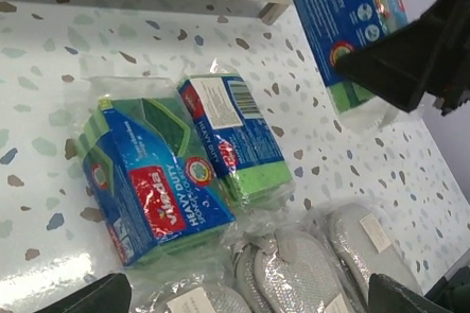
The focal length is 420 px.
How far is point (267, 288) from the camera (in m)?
0.33
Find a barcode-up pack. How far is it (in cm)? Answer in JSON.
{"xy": [243, 150], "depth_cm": 35.7}
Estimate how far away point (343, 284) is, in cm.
38.7
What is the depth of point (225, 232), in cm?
35.8
